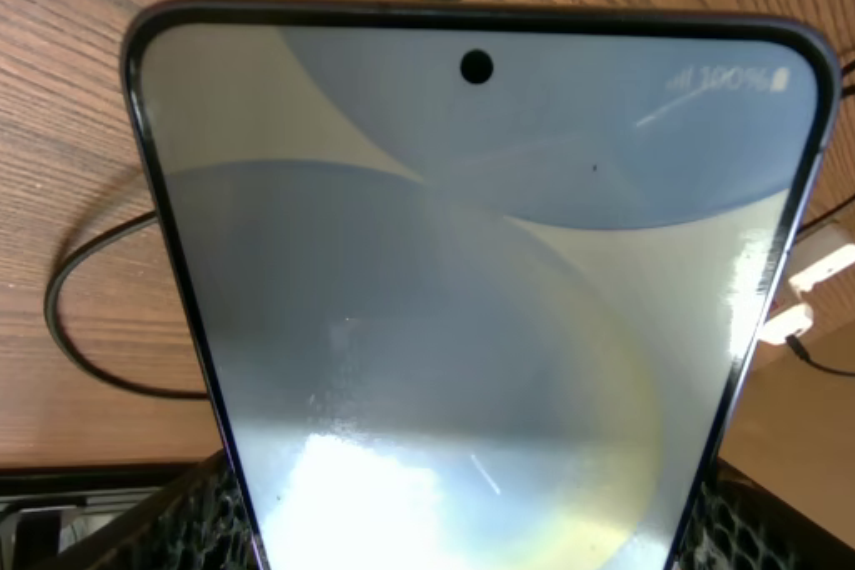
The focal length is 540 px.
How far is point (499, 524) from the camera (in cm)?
8.7
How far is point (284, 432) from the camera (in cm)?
7.9
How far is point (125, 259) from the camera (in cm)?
23.9
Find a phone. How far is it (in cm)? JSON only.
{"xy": [479, 189], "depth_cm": 6.1}
